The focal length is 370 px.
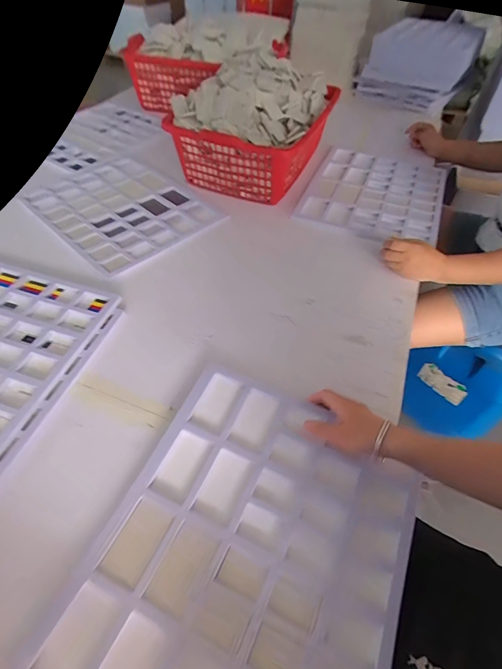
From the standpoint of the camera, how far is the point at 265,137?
33.19 inches

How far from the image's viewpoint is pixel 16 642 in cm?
38.3

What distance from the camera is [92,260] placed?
774 millimetres

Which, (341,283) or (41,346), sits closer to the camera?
(41,346)

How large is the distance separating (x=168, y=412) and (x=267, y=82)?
2.692 feet

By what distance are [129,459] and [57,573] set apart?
152mm

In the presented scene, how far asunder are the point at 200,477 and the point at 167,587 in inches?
4.97

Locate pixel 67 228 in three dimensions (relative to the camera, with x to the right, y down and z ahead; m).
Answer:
(-0.417, -0.240, 0.832)

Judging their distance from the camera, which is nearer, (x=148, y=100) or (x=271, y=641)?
(x=271, y=641)

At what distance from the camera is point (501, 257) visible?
0.70 meters

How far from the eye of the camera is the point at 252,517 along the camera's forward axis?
46.6cm

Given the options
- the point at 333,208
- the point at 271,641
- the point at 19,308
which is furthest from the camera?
the point at 333,208

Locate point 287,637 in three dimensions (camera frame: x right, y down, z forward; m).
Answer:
(0.039, 0.322, 0.387)

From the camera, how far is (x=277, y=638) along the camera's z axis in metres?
0.39

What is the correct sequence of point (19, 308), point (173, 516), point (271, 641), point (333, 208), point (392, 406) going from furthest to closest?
point (333, 208) > point (19, 308) > point (392, 406) > point (173, 516) > point (271, 641)

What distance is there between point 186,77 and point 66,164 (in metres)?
0.47

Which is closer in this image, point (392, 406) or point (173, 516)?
point (173, 516)

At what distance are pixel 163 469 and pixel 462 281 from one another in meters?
0.69

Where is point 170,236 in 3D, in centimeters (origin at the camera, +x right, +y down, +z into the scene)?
(-18.5, -22.6, 84.1)

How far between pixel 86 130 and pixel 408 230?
1.00 m

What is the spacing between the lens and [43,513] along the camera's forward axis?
18.69 inches

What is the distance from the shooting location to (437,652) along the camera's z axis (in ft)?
1.16

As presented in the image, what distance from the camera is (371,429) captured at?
1.533 feet
